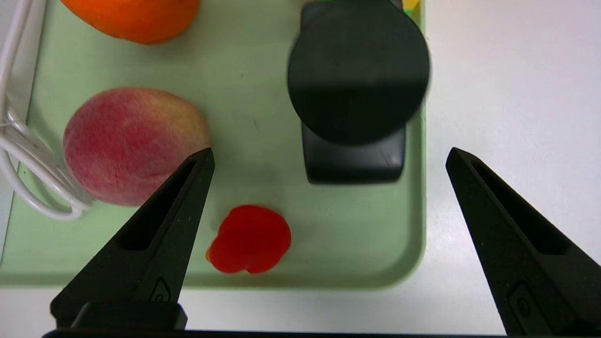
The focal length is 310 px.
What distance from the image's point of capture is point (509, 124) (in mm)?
196

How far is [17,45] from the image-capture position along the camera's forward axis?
0.674ft

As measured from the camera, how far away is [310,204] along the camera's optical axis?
0.211m

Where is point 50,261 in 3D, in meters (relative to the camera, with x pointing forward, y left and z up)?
(0.234, 0.195, -0.068)

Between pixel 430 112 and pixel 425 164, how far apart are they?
0.111 ft

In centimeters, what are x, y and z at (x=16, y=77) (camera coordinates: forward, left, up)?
(22.3, 21.1, 7.0)

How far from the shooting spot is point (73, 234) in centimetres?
23.0

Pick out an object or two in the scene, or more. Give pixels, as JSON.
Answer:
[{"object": "bottle cap", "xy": [359, 71]}]

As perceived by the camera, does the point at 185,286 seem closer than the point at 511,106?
No

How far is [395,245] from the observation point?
208mm

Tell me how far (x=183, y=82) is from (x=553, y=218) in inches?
10.37

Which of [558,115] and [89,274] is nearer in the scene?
[89,274]

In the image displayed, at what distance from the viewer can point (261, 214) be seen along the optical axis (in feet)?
0.647

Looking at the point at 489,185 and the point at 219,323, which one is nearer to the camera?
the point at 489,185

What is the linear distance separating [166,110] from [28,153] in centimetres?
12.8

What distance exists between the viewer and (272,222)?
0.643 feet

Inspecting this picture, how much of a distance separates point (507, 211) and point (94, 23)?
20.7cm

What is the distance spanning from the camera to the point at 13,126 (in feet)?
0.693
